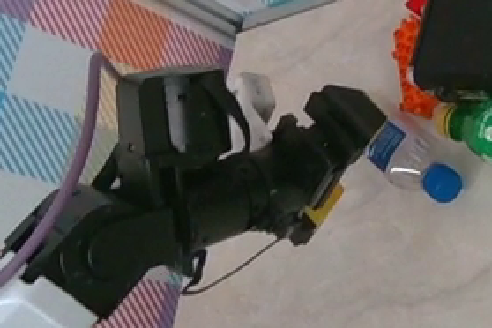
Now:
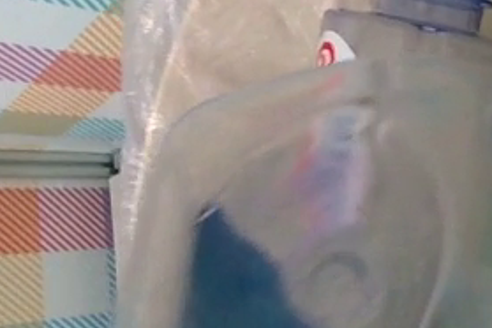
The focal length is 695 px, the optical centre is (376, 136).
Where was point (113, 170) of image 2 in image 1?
[239, 31]
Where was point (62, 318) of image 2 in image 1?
hidden
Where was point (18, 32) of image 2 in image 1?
out of view
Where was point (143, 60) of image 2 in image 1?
out of view
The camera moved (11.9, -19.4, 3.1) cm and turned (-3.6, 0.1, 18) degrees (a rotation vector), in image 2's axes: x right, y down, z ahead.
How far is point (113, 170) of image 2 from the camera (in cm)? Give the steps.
In image 1: (239, 31)
Lens distortion: small
Corrected for the turn = (239, 31) rotated by (3.6, -0.1, -18) degrees = (204, 35)
Shift in y = 35 - 170 = -135 px
Pixels from centre = 35 - 136 = -101 px
Depth = (focal length · move down - pixels from centre · move ahead) / shift = (695 · (-19.4) - (-101) · 3.1) / (-135) = (-13483 - (-313.1)) / (-135) = -13169.9 / (-135) = 97.6 cm
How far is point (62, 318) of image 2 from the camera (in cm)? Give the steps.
In image 1: hidden, so can't triangulate
Depth by eye ≈ 90.1 cm
